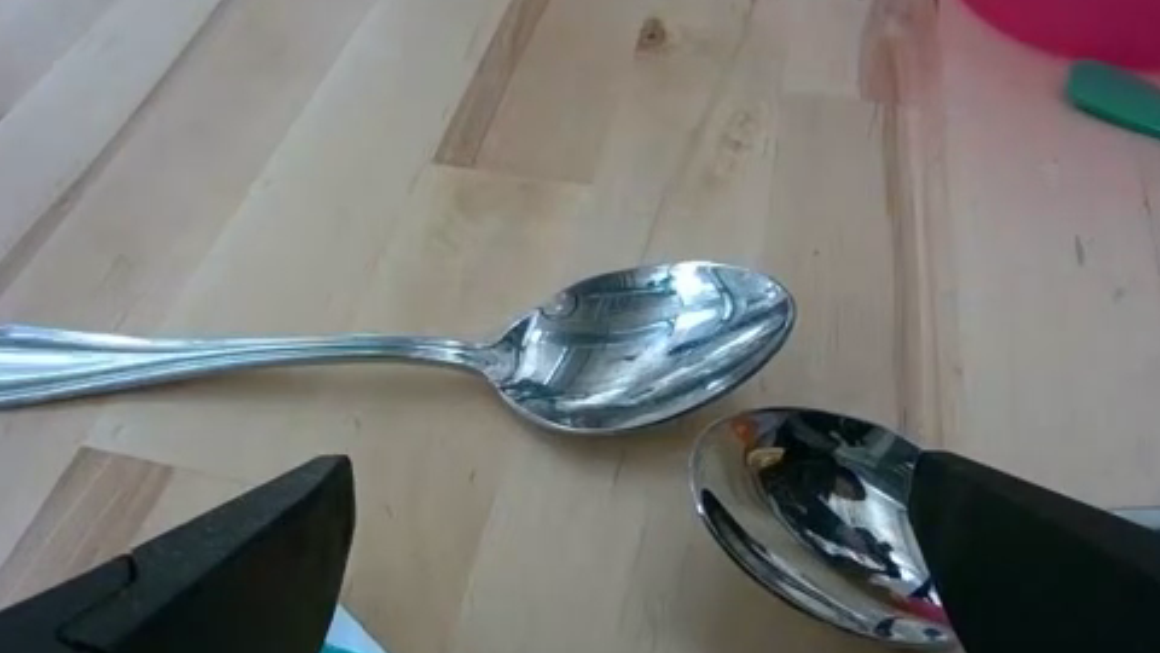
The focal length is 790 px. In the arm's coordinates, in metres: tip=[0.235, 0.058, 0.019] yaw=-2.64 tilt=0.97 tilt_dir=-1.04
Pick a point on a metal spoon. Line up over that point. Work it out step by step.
Metal spoon: at (660, 332)
Where the gripper would land: (629, 578)
Gap right in the picture ~ 0.007 m
Gap up in the picture ~ 0.043 m
Picture right, in the arm's axes = (cos(yaw), sin(yaw)) = (cos(-2.64), sin(-2.64)) = (-0.877, -0.481)
Picture up, in the arm's axes = (-sin(yaw), cos(yaw)) = (0.481, -0.877)
Move = gap right * picture right + gap up * picture up = 0.007 * (-0.877, -0.481) + 0.043 * (0.481, -0.877) = (0.015, -0.041) m
Goal = tip + move = (0.235, 0.058) + (0.015, -0.041) = (0.250, 0.017) m
Length of the move = sqrt(0.015**2 + (-0.041)**2) = 0.044 m
Already lined up (within 0.02 m)? 0.044 >= 0.02, so no
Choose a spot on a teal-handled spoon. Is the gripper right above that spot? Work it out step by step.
Teal-handled spoon: at (1112, 95)
Where the gripper would land: (629, 578)
Gap right in the picture ~ 0.135 m
Gap up in the picture ~ 0.128 m
Picture right, in the arm's axes = (cos(yaw), sin(yaw)) = (cos(-2.64), sin(-2.64)) = (-0.877, -0.481)
Picture up, in the arm's axes = (-sin(yaw), cos(yaw)) = (0.481, -0.877)
Move = gap right * picture right + gap up * picture up = 0.135 * (-0.877, -0.481) + 0.128 * (0.481, -0.877) = (-0.057, -0.177) m
Goal = tip + move = (0.235, 0.058) + (-0.057, -0.177) = (0.178, -0.119) m
Length of the move = sqrt((-0.057)**2 + (-0.177)**2) = 0.186 m
Lined up (within 0.02 m)? 0.186 >= 0.02, so no
